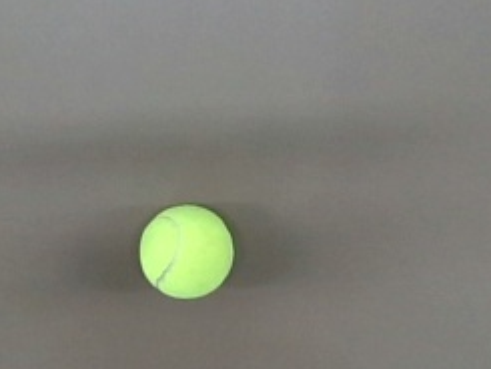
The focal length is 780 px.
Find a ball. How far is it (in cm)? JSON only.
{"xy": [185, 247], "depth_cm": 50.9}
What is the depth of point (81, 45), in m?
0.553
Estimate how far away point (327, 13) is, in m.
0.549
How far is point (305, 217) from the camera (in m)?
0.581
